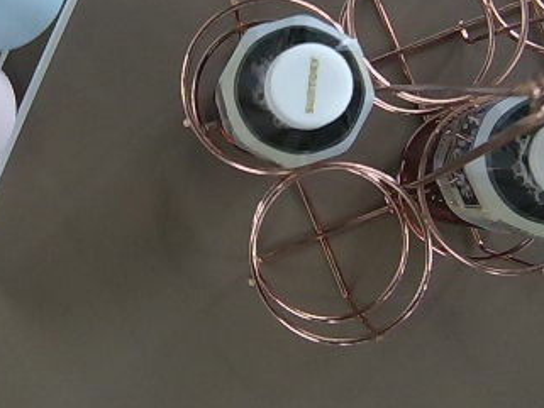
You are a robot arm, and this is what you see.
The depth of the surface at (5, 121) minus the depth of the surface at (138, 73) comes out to -12.1 cm.
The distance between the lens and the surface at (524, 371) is 51.1 cm.
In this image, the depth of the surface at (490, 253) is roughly 50.8 cm.
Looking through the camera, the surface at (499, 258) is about 50.9 cm away.
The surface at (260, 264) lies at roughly 51.8 cm from the camera.
